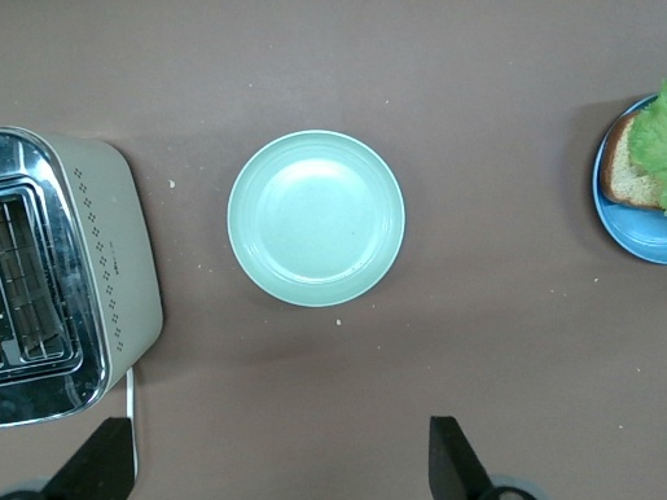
For the toaster, the stationary target, which direction must the plate located at (315, 206) be moved horizontally in the image?
Answer:
left
In the robot's view, is the plate located at (315, 206) narrower than 0.08 metres? True or false?
Answer:
False.
